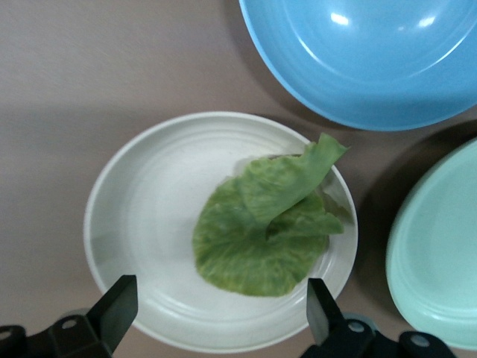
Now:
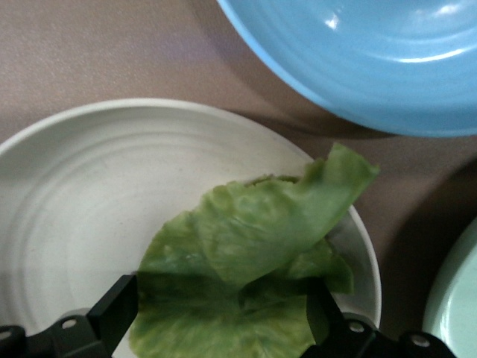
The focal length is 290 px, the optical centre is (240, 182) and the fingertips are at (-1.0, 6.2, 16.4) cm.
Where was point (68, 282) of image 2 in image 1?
[156, 228]
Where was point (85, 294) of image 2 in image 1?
[166, 235]
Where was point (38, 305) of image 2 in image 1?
[135, 243]
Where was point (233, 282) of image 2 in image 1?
[262, 219]
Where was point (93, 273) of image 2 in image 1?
[172, 221]
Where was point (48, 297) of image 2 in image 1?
[142, 238]
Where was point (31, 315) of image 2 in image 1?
[131, 250]
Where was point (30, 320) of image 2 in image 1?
[130, 254]
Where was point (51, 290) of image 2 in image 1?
[144, 233]
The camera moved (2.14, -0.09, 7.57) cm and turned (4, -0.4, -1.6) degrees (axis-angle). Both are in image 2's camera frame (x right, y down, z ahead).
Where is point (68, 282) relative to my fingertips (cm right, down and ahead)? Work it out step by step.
Match in image 1: (156, 228)
Lens distortion: small
Without the rotation = (156, 228) rotated by (-4, 0.4, 1.6) degrees = (156, 247)
Shift in x = 156 - 68 = 88 px
Pixels from centre = 156 - 240 = -84 px
Depth = (focal length × move right - pixels from centre × move ahead) / shift = (290 × 2.14 - (-84) × 7.57) / 88 = (620.6 - (-635.88)) / 88 = 1256.48 / 88 = 14.3 cm
Right of the camera = (x - centre x) × depth / focal length = (68 - 240) × 14.3 / 290 = -8.5 cm
Down from the camera = (y - centre y) × depth / focal length = (282 - 182) × 14.3 / 290 = 4.9 cm
Offset = (right, down, depth) - fingertips = (-8.5, 4.9, 14.3) - (-1.0, 6.2, 16.4) = (-7.5, -1.3, -2.1) cm
Between the fingers? no
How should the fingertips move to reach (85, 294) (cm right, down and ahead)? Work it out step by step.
Match in image 1: (166, 235)
Lens distortion: small
Without the rotation = (166, 235) rotated by (-4, 0.4, 1.6) degrees = (165, 254)
Shift in x = 165 - 85 = 80 px
Pixels from centre = 165 - 240 = -75 px
Depth = (focal length × move right - pixels from centre × move ahead) / shift = (290 × 2.14 - (-75) × 7.57) / 80 = (620.6 - (-567.75)) / 80 = 1188.35 / 80 = 14.9 cm
Right of the camera = (x - centre x) × depth / focal length = (85 - 240) × 14.9 / 290 = -8.0 cm
Down from the camera = (y - centre y) × depth / focal length = (294 - 182) × 14.9 / 290 = 5.8 cm
Offset = (right, down, depth) - fingertips = (-8.0, 5.8, 14.9) - (-1.0, 6.2, 16.4) = (-7.0, -0.4, -1.5) cm
Between the fingers? no
